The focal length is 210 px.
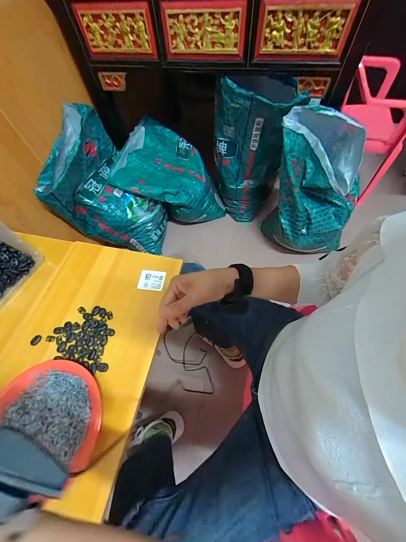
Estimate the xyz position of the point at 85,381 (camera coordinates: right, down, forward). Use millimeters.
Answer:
(-215, 203, 381)

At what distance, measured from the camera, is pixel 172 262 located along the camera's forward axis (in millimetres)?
504

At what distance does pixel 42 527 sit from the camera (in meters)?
0.156

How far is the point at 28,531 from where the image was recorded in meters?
0.151

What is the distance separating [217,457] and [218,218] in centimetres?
102.5

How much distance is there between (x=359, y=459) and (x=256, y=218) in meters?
1.109

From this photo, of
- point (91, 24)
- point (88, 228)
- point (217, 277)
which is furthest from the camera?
point (88, 228)

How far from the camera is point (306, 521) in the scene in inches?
13.74

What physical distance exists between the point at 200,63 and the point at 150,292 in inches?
30.20

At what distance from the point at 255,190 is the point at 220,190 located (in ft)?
0.615

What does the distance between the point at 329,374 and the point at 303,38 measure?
2.728 feet

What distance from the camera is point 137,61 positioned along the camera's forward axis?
0.703 m

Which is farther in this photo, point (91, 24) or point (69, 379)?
point (91, 24)

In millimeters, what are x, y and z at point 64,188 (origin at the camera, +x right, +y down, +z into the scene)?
(-482, -286, 725)

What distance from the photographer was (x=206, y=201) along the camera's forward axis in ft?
3.439

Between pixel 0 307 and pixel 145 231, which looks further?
pixel 145 231

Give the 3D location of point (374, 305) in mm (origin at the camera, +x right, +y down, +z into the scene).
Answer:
(165, 33, 201)

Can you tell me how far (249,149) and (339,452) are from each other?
963mm

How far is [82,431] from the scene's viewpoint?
1.151 feet

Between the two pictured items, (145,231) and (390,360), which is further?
(145,231)

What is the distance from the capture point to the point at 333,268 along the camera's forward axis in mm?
316

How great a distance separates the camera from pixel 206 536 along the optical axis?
32.2 centimetres

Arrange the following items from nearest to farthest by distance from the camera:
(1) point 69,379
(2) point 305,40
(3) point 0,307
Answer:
(1) point 69,379, (3) point 0,307, (2) point 305,40
